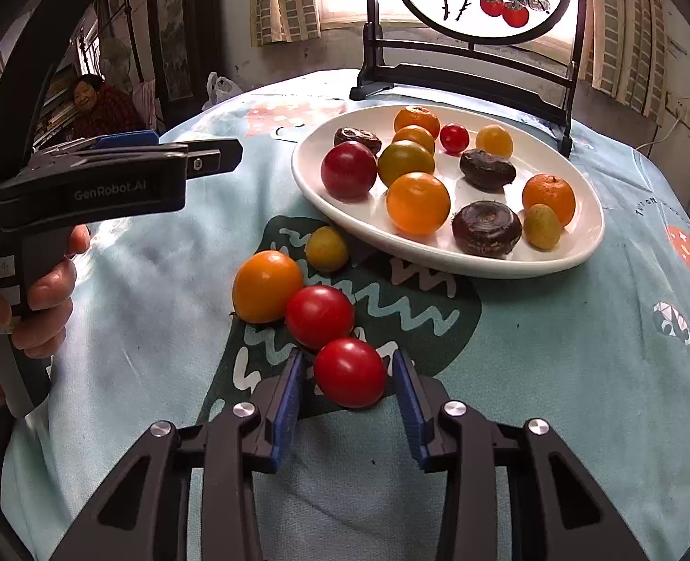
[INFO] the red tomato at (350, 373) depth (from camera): 0.106 metres
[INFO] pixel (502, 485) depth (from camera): 0.084 metres
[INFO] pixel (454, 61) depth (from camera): 0.755 metres
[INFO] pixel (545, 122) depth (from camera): 0.391 metres
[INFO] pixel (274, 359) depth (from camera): 0.134 metres
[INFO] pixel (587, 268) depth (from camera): 0.153 metres
